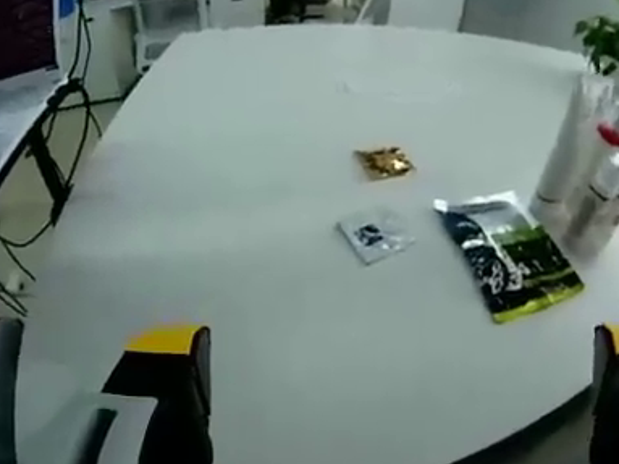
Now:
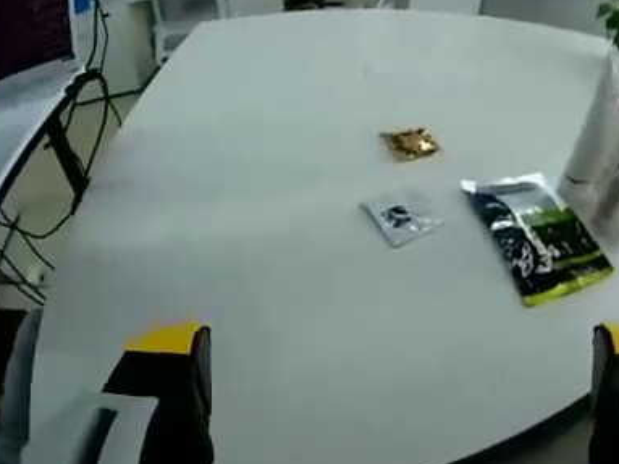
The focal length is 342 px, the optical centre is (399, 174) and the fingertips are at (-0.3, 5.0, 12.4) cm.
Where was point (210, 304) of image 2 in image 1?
[193, 315]
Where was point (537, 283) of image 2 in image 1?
[507, 300]
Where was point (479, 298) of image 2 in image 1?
[450, 315]
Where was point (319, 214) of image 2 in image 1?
[293, 230]
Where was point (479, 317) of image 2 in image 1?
[450, 334]
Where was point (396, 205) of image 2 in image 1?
[368, 224]
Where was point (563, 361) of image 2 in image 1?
[537, 375]
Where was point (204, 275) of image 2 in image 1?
[185, 287]
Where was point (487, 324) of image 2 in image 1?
[458, 340]
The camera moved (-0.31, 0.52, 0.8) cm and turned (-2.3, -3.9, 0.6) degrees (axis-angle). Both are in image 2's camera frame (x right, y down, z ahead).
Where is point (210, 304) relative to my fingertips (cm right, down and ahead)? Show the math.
Match in image 1: (193, 315)
Lens distortion: too large to triangulate
Depth ≈ 23.0 cm
Right of the camera ≈ -15.2 cm
Down from the camera ≈ 10.5 cm
From the fingertips = (right, down, depth) - fingertips = (-15.2, 10.5, 23.0) - (-0.3, 5.0, 12.4) = (-14.9, 5.5, 10.6) cm
Between the fingers? no
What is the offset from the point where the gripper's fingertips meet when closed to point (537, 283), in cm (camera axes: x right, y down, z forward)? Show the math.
Match in image 1: (507, 300)
Lens distortion: too large to triangulate
Depth ≈ 27.6 cm
Right of the camera ≈ 12.3 cm
Down from the camera ≈ 9.7 cm
From the fingertips = (right, down, depth) - fingertips = (12.3, 9.7, 27.6) - (-0.3, 5.0, 12.4) = (12.6, 4.7, 15.2) cm
Between the fingers? no
